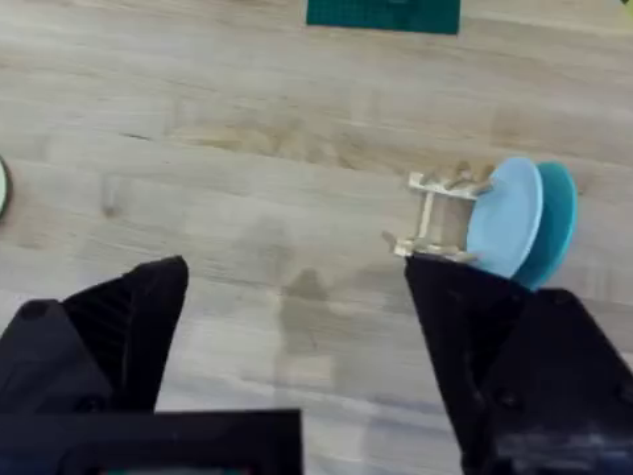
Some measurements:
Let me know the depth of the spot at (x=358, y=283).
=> 48 cm.
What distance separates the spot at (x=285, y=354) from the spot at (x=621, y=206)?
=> 36 cm.
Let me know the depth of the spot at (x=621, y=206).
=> 49 cm.
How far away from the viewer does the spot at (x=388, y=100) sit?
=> 50 cm.
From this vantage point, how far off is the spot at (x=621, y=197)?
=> 49 cm.
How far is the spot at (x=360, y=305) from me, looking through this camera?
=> 48 cm.
